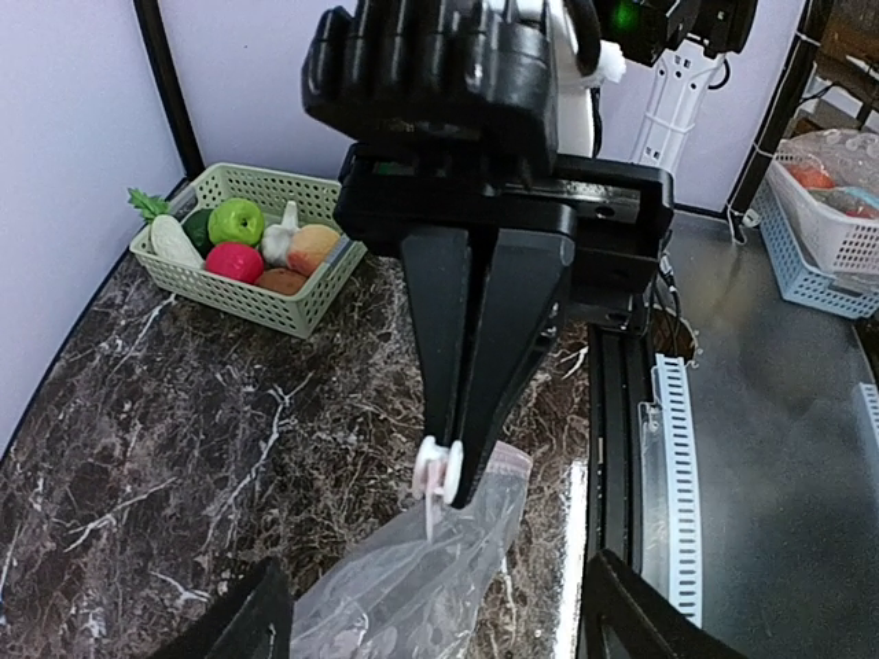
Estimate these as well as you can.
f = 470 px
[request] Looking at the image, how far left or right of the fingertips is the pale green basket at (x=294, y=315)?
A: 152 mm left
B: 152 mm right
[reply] A
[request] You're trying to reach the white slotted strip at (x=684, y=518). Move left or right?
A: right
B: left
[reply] A
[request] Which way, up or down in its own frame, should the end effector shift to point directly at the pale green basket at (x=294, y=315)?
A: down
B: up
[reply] A
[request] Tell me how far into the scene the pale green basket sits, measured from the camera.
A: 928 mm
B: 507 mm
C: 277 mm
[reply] B
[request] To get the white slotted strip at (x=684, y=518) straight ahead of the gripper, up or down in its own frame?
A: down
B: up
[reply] A
